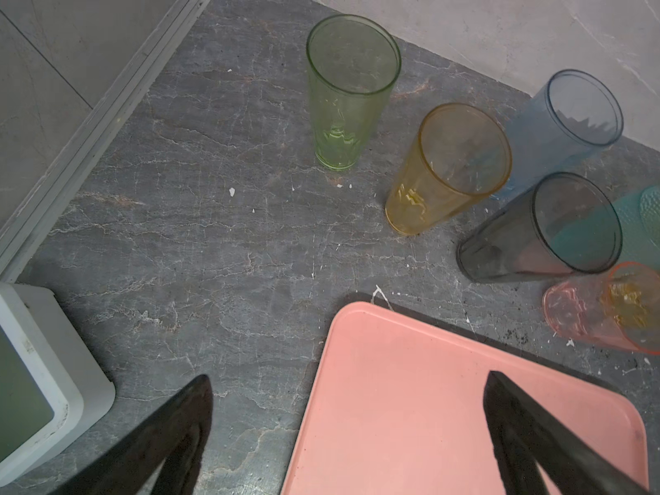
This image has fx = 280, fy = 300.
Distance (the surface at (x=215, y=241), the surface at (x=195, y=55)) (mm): 250
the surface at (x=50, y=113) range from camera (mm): 351
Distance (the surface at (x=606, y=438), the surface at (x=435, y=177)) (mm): 360
